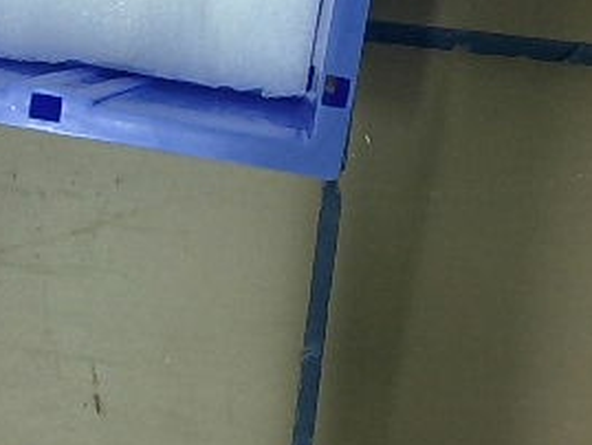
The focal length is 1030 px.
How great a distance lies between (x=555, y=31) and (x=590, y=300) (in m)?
0.131

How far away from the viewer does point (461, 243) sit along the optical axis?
19.38 inches

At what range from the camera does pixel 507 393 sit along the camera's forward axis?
1.672 ft

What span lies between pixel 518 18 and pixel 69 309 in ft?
0.826

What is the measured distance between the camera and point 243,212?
0.487 meters

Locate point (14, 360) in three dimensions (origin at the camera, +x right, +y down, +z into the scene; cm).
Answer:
(-13.7, 6.7, 50.3)

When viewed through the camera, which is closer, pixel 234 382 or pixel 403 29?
pixel 403 29

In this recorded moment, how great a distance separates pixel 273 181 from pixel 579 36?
0.156 meters

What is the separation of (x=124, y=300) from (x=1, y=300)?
0.195 feet

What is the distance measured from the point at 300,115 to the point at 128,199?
11.0 cm

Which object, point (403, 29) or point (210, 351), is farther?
point (210, 351)

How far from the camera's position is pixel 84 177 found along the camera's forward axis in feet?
1.582

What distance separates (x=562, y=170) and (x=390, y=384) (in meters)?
0.132

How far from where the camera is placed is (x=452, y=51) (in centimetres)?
47.1

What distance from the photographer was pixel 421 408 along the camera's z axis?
0.510 metres

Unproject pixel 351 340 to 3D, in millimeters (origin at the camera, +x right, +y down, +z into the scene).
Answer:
(27, 57, 502)

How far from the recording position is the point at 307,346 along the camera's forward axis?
503mm

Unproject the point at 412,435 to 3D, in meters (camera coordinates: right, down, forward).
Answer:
(0.058, 0.105, 0.513)

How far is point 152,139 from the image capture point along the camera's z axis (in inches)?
13.76

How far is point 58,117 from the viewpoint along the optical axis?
34.9 cm

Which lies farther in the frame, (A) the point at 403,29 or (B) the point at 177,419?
(B) the point at 177,419
